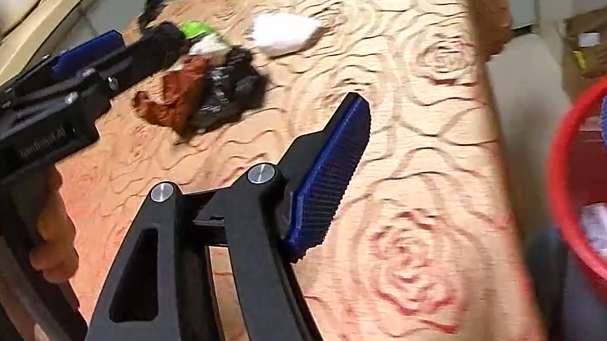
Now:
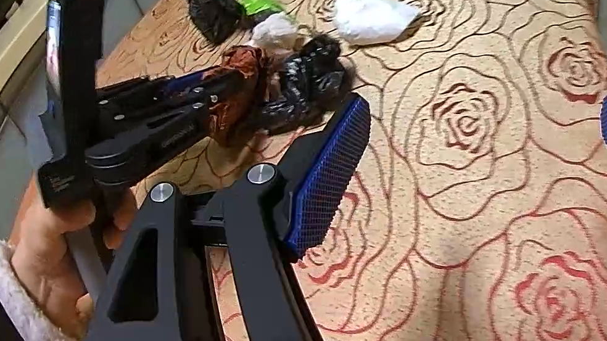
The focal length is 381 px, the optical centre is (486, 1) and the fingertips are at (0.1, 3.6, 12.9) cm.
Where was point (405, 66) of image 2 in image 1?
[308, 69]
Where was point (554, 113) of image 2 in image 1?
[419, 96]
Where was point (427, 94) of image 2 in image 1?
[321, 88]
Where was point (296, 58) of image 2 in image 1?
[219, 67]
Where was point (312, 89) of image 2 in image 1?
[233, 91]
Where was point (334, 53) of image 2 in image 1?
[246, 60]
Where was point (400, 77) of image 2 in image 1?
[303, 77]
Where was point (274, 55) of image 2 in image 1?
[207, 69]
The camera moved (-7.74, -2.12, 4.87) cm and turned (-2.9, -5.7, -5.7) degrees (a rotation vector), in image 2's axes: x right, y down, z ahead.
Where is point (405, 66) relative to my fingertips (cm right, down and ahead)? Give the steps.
Match in image 1: (308, 69)
Lens distortion: too large to triangulate
Depth ≈ 30.7 cm
Right of the camera ≈ -6.7 cm
Down from the camera ≈ 5.3 cm
From the fingertips = (right, down, depth) − fingertips = (-6.7, 5.3, 30.7) − (0.1, 3.6, 12.9) = (-6.8, 1.7, 17.8) cm
Between the fingers? no
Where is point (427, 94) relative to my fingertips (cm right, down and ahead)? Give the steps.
Match in image 1: (321, 88)
Lens distortion: too large to triangulate
Depth ≈ 27.9 cm
Right of the camera ≈ -4.4 cm
Down from the camera ≈ 7.0 cm
From the fingertips = (right, down, depth) − fingertips = (-4.4, 7.0, 27.9) − (0.1, 3.6, 12.9) = (-4.5, 3.4, 15.0) cm
Between the fingers? no
